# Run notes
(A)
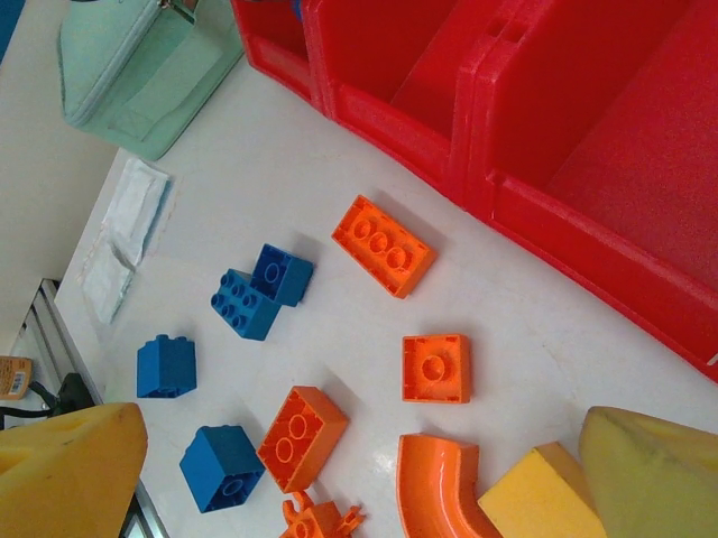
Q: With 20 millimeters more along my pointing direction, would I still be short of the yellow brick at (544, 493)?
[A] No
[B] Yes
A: B
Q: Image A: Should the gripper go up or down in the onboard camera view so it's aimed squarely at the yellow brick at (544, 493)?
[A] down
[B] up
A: A
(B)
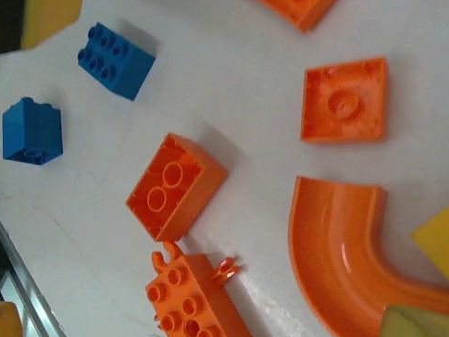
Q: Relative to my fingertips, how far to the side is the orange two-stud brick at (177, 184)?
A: 11 millimeters left
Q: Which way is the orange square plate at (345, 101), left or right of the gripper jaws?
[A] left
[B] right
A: B
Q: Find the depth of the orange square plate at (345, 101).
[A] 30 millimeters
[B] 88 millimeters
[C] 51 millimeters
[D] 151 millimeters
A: D
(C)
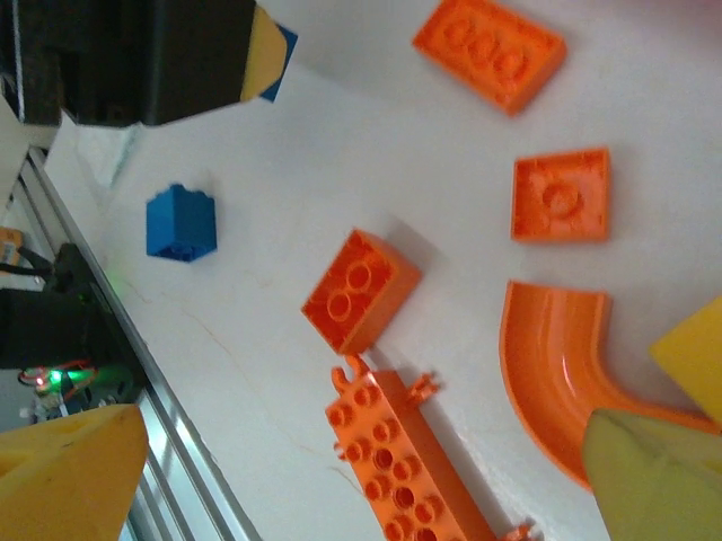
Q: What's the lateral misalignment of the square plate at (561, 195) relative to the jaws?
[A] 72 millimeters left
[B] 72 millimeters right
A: B
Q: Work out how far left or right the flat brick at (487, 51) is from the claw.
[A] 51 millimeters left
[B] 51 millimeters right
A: B
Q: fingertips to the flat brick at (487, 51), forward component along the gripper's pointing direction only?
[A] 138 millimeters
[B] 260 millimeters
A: A
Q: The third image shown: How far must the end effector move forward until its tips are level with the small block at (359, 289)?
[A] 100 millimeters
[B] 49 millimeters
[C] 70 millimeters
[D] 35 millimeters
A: A
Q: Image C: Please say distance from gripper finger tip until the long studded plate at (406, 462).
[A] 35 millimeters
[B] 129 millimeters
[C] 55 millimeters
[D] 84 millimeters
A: D
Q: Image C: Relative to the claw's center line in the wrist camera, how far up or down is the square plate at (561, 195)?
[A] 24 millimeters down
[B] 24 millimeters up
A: B
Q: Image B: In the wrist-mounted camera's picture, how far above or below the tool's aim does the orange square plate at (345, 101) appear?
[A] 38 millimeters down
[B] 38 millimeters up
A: B
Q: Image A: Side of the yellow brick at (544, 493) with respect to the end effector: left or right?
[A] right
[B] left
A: A
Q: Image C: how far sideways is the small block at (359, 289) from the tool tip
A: 2 millimeters left
